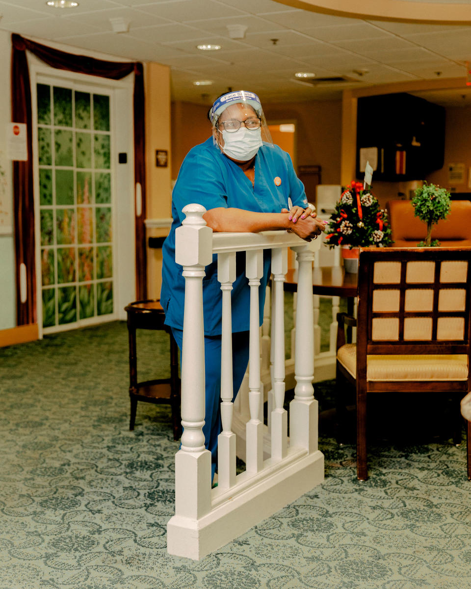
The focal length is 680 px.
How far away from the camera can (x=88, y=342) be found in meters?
5.81

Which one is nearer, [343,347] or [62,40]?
[343,347]

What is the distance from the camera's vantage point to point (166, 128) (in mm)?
7430

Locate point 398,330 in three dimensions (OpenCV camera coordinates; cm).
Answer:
(64, 14, 270)

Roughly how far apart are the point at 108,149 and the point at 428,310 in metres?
5.02

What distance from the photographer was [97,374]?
4680 mm

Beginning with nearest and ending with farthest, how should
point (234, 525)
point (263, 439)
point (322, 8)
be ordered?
point (234, 525) < point (263, 439) < point (322, 8)

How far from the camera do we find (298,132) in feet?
35.3

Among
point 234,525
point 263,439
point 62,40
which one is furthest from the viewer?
point 62,40

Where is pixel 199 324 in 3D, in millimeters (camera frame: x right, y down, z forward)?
(-113, 95, 2145)

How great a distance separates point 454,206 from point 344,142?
4893 mm

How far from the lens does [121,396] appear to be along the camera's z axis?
4109 millimetres

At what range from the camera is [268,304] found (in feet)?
14.1

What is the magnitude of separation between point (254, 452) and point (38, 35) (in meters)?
4.73

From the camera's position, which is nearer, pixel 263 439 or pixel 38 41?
pixel 263 439

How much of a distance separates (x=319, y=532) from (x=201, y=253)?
106 centimetres

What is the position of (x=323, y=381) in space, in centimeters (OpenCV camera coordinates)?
(58, 57, 453)

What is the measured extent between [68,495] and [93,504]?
0.15m

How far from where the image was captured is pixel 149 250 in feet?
23.9

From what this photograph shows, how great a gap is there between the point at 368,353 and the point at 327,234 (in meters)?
1.10

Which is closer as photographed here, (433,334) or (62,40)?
(433,334)

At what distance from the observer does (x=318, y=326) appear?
448 cm

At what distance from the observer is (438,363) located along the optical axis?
2.78 metres
